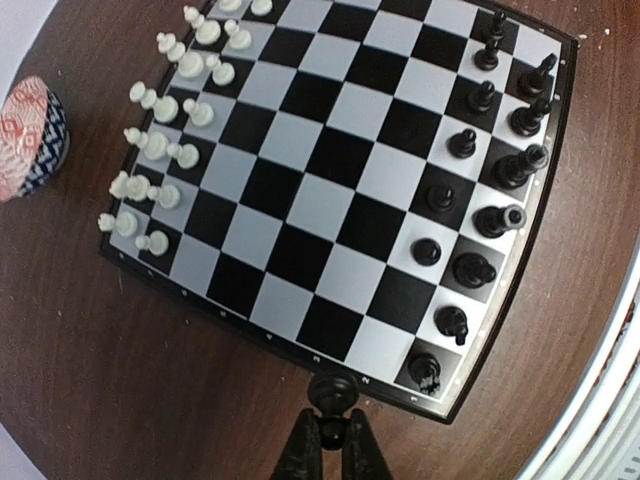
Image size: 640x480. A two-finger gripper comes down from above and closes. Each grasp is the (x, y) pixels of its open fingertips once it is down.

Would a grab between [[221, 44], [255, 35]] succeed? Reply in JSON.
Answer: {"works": true}

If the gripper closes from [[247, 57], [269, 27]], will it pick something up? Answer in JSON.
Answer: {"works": false, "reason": "misses"}

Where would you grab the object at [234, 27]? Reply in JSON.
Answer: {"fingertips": [[216, 42], [260, 30]]}

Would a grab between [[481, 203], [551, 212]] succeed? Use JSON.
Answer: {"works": false, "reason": "slips"}

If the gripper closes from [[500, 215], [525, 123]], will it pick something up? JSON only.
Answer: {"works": false, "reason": "blocked"}

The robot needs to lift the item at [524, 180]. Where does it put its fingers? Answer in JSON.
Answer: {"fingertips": [[479, 163], [552, 174]]}

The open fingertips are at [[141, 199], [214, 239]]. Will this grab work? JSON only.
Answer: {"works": false, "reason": "finger_hits_object"}

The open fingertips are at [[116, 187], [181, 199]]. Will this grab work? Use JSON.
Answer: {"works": true}

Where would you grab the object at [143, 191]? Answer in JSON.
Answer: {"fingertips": [[146, 213], [157, 171]]}

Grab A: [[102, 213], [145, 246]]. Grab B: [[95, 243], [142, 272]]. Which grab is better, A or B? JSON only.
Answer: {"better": "A", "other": "misses"}

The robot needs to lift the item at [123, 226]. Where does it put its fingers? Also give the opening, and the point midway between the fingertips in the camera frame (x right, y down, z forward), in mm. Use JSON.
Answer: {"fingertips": [[111, 213], [138, 235]], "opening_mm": 33, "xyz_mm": [-145, -18, 208]}

